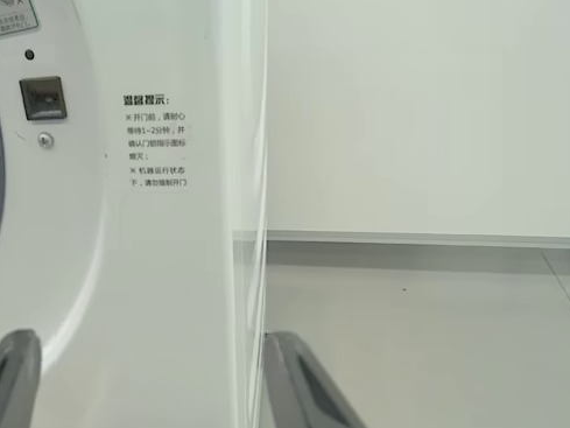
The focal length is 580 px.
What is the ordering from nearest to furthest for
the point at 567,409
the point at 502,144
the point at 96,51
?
the point at 96,51 < the point at 567,409 < the point at 502,144

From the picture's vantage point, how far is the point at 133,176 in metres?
0.26

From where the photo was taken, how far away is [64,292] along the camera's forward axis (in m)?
0.30

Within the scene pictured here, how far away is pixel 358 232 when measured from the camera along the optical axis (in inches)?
36.43

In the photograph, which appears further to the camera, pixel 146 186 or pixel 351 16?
pixel 351 16

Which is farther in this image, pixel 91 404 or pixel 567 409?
pixel 567 409

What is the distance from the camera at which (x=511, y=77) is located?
81.1cm

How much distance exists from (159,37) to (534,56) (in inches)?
26.06

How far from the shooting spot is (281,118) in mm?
837

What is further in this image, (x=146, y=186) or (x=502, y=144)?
(x=502, y=144)

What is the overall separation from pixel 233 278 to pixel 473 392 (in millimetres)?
526

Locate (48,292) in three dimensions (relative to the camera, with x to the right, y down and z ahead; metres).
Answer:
(-0.132, 0.043, 0.306)

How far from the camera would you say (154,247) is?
0.28m

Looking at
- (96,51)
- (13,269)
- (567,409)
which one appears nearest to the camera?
(96,51)

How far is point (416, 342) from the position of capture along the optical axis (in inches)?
31.58

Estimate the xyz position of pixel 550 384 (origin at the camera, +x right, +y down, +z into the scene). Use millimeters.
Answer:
(301, 200, 745)

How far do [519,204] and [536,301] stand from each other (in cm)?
13.6

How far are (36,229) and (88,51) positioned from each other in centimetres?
10.5

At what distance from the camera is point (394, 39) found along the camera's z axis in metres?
0.79

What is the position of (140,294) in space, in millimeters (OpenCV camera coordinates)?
(-73, 40, 288)

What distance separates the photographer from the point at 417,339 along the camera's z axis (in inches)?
31.75

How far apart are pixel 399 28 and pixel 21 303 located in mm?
609

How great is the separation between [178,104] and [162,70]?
1.5 centimetres
